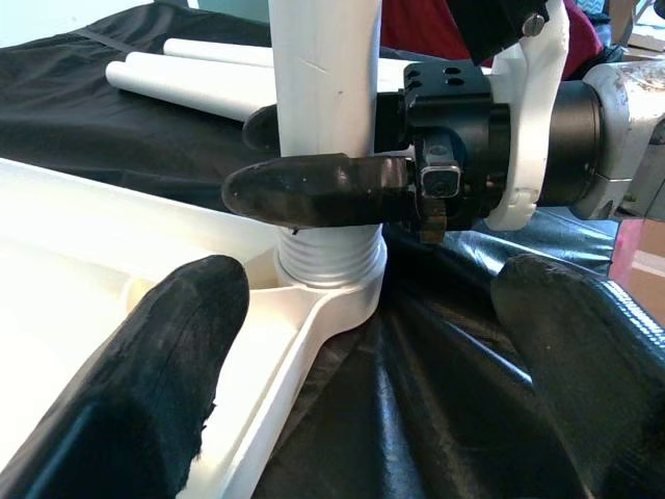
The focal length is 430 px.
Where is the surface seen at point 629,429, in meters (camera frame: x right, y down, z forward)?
(0.043, 0.027, 0.062)

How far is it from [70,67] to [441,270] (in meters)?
0.405

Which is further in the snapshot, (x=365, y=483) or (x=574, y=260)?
(x=574, y=260)

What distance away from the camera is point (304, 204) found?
0.482ft

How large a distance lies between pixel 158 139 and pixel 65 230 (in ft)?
0.359

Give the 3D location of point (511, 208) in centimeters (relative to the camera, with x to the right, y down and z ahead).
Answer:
(6.1, -1.4, 14.8)

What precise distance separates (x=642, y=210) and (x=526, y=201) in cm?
4.6

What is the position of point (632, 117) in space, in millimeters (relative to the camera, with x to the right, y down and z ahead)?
(94, -42, 134)

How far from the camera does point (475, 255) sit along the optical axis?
8.95 inches

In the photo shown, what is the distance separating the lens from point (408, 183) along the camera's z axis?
145 mm

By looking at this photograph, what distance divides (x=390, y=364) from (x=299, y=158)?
10.0 centimetres

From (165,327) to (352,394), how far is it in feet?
0.414

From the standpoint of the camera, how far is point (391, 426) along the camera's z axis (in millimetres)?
166

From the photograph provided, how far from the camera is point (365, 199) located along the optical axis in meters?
0.146

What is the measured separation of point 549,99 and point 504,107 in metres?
0.014

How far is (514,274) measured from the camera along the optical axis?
0.098 metres

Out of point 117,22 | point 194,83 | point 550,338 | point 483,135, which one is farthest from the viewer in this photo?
point 117,22

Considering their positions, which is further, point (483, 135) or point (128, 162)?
point (128, 162)

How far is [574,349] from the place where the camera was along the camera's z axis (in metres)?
0.075

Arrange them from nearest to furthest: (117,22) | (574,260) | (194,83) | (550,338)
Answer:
1. (550,338)
2. (574,260)
3. (194,83)
4. (117,22)

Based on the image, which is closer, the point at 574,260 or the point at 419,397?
the point at 419,397

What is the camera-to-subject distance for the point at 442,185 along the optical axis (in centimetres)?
13.6

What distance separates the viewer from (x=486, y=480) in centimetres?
15.0
